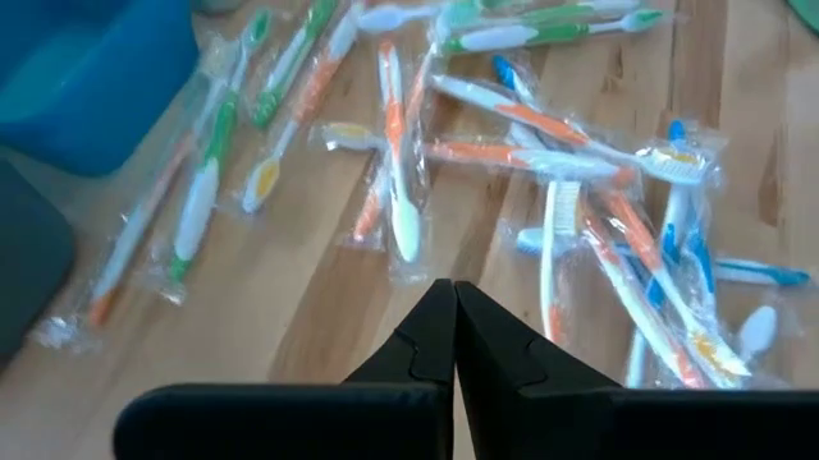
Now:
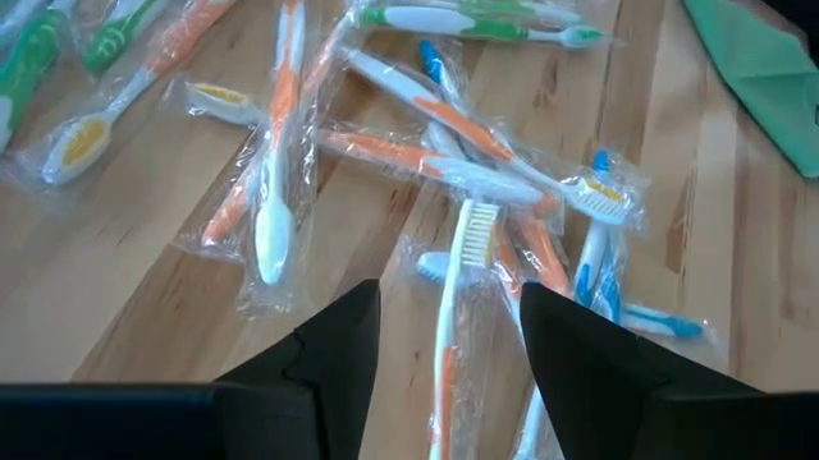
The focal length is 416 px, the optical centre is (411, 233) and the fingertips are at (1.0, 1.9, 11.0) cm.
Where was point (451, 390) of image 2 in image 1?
[559, 336]
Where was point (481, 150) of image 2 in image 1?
[558, 139]
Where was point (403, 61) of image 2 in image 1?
[481, 77]
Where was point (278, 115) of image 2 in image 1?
[393, 139]
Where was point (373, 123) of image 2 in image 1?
[464, 131]
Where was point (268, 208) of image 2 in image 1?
[399, 208]
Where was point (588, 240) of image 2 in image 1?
[669, 203]
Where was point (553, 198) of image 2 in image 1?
[629, 170]
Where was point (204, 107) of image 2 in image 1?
[337, 142]
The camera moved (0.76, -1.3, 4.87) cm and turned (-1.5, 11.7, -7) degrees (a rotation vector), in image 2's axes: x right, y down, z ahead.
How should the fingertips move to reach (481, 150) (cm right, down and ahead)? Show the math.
Match in image 1: (558, 139)
Lens distortion: small
With the camera's turn undone = (558, 139) rotated by (1.5, -11.7, 7) degrees = (479, 145)
Shift in y = 145 - 150 = -5 px, too small to triangulate
Estimated depth ≈ 22.0 cm
Right of the camera = (x - centre x) × depth / focal length = (481 - 411) × 22.0 / 416 = 3.7 cm
Down from the camera = (y - centre y) × depth / focal length = (150 - 233) × 22.0 / 416 = -4.4 cm
From the fingertips = (right, down, depth) - fingertips = (3.7, -4.4, 22.0) - (1.0, 1.9, 11.0) = (2.7, -6.3, 11.0) cm
Between the fingers? no
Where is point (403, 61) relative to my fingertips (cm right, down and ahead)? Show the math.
Match in image 1: (481, 77)
Lens distortion: small
With the camera's turn undone = (481, 77) rotated by (1.5, -11.7, 7) degrees = (415, 72)
Shift in x = 415 - 403 = 12 px
Pixels from centre = 415 - 411 = 4 px
Depth = (focal length × move right - pixels from centre × move ahead) / shift = (416 × 0.76 - 4 × 4.87) / 12 = (316.16 - 19.48) / 12 = 296.68 / 12 = 24.7 cm
Right of the camera = (x - centre x) × depth / focal length = (403 - 411) × 24.7 / 416 = -0.5 cm
Down from the camera = (y - centre y) × depth / focal length = (61 - 233) × 24.7 / 416 = -10.2 cm
From the fingertips = (right, down, depth) - fingertips = (-0.5, -10.2, 24.7) - (1.0, 1.9, 11.0) = (-1.5, -12.1, 13.7) cm
Between the fingers? no
